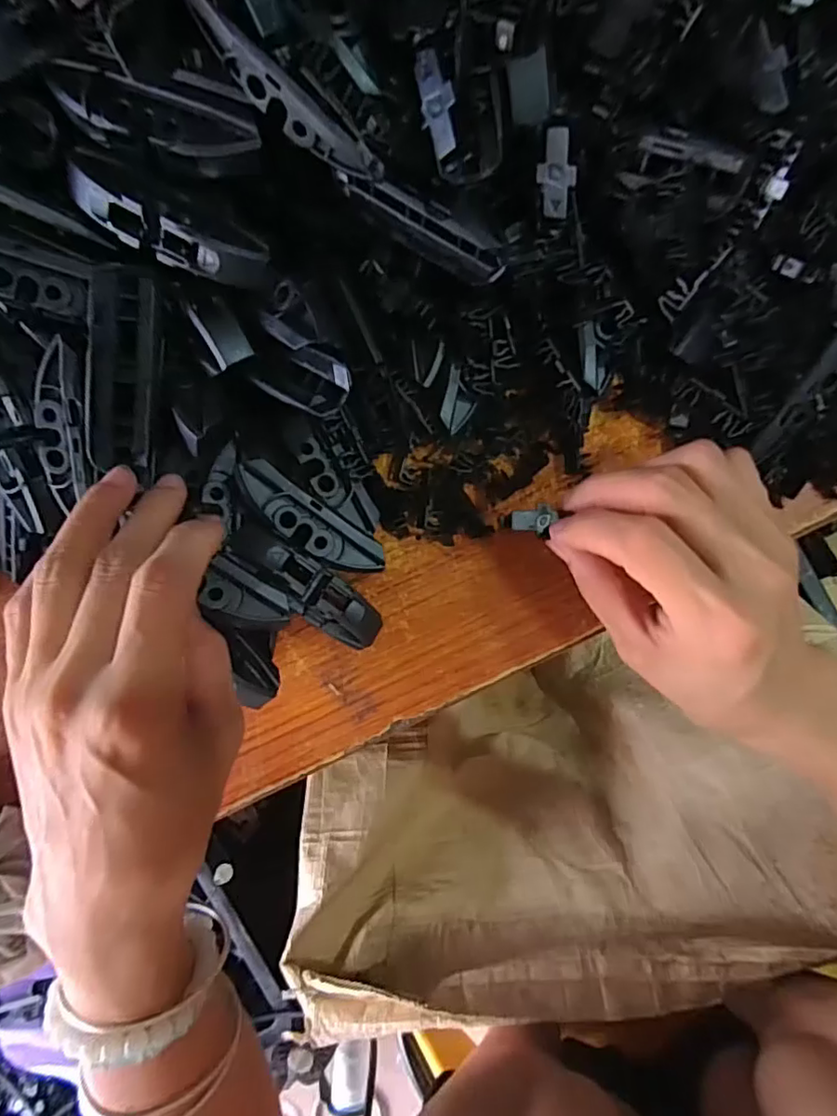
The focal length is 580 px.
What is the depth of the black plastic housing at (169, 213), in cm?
20.2
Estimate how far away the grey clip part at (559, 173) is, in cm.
19.3
